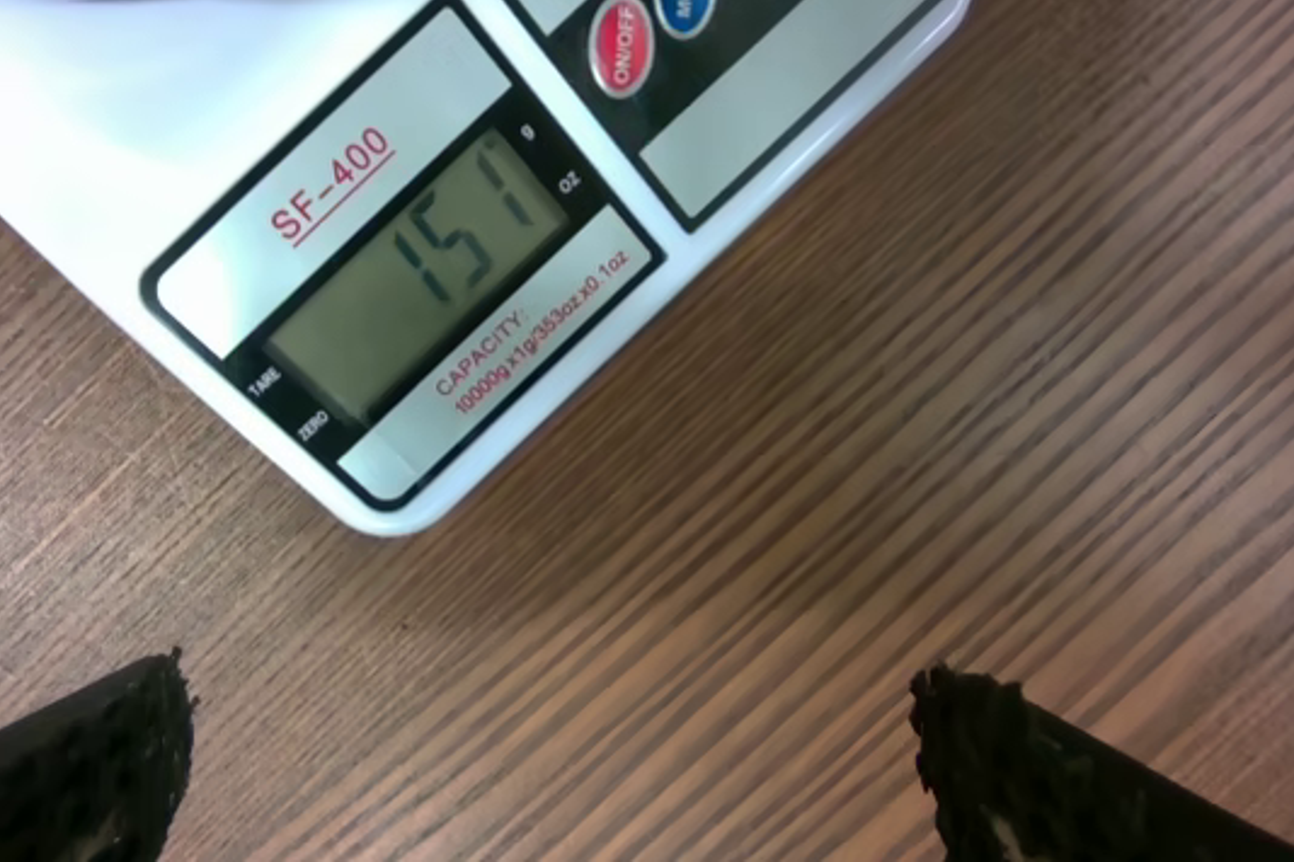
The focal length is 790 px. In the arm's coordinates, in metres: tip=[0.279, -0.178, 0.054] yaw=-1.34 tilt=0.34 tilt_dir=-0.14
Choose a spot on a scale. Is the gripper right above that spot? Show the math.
Scale: pixel (403, 257)
Going straight down, the gripper lands at: (528, 544)
Error right in the picture ≈ -0.022 m
Error up in the picture ≈ 0.055 m
Picture right, in the arm's axes = (cos(yaw), sin(yaw)) = (cos(-1.34), sin(-1.34)) = (0.229, -0.973)
Picture up, in the arm's axes = (-sin(yaw), cos(yaw)) = (0.973, 0.229)
Move = error right × picture right + error up × picture up = -0.022 × (0.229, -0.973) + 0.055 × (0.973, 0.229) = (0.048, 0.034) m
New position = tip + move = (0.279, -0.178) + (0.048, 0.034) = (0.327, -0.144) m
Length of the move = √(0.048² + 0.034²) = 0.059 m
Lined up (within 0.02 m)? 0.059 ≥ 0.02, so no
